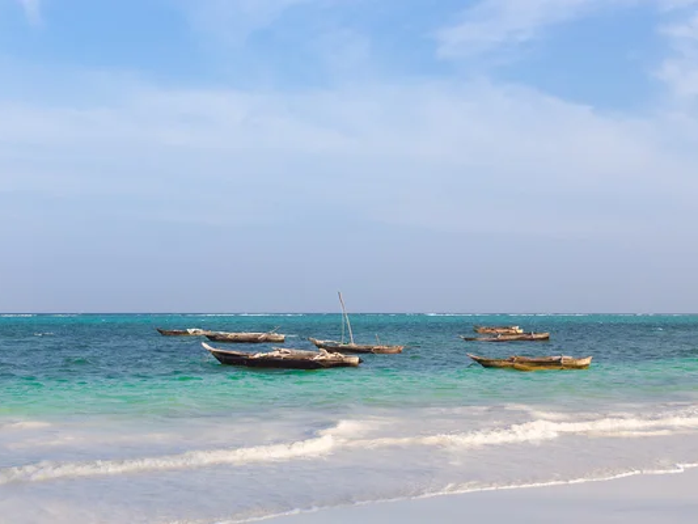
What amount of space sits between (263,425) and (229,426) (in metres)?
0.68

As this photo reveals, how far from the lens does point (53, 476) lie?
34.5ft

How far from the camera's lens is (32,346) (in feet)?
173

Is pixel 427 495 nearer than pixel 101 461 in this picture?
Yes

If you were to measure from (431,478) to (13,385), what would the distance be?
747 inches

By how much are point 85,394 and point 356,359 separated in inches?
505

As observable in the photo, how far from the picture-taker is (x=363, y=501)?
9061 mm

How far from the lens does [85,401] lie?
19.8 m

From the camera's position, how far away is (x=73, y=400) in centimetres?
2012

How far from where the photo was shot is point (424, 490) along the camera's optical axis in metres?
9.57

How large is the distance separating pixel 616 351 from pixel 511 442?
37.8 meters

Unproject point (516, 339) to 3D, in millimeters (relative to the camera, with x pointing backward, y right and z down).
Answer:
(-63749, 14250, 6627)

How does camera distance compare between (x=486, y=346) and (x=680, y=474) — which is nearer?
(x=680, y=474)

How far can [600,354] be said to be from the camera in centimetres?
4529

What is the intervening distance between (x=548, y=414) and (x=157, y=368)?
68.7 ft

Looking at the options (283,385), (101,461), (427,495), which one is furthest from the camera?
(283,385)

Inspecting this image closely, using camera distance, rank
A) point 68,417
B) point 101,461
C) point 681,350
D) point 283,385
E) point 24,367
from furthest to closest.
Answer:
point 681,350 > point 24,367 > point 283,385 > point 68,417 > point 101,461

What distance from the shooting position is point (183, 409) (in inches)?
705

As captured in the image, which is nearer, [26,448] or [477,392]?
[26,448]

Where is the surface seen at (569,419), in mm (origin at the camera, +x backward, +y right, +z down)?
(-15932, 4680, 3358)

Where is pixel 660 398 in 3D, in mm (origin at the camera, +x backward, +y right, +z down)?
(-20363, 8492, 3730)

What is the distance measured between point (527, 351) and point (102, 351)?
2772cm

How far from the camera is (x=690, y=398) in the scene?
20.3 metres
